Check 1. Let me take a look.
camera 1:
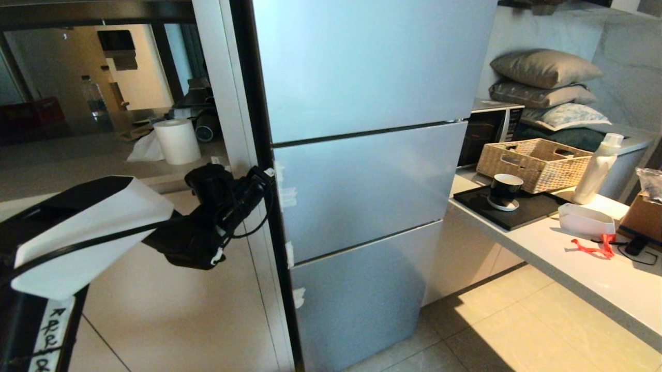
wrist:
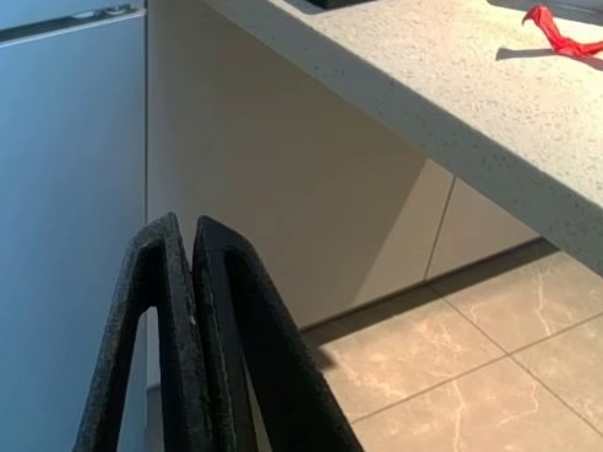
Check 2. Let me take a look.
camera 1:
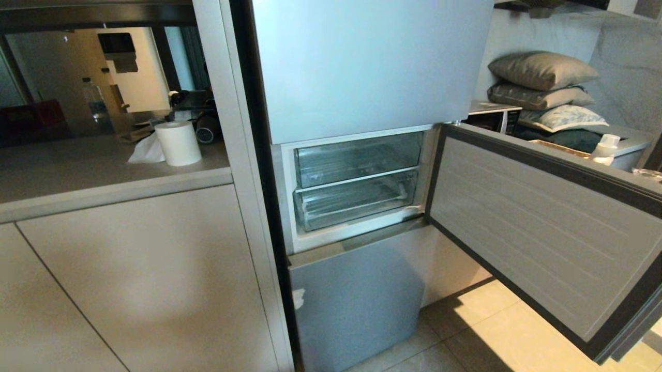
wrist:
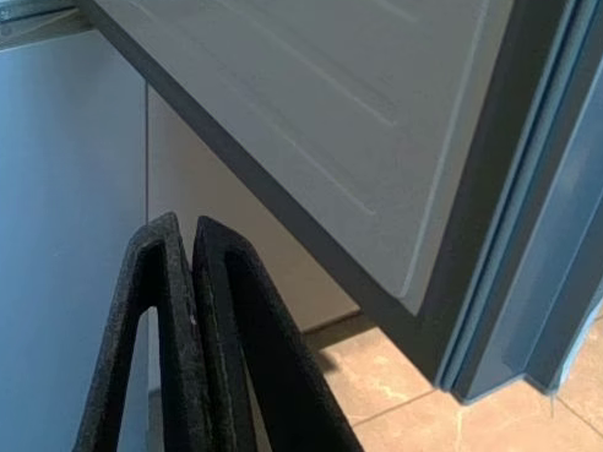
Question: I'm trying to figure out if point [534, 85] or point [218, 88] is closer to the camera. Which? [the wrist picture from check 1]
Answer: Point [534, 85].

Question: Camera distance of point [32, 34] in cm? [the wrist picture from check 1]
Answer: ~76.3 cm.

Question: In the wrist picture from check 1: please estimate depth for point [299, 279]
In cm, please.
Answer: ~135.8 cm.

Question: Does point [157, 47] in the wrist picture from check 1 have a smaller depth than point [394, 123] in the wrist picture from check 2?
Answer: No.

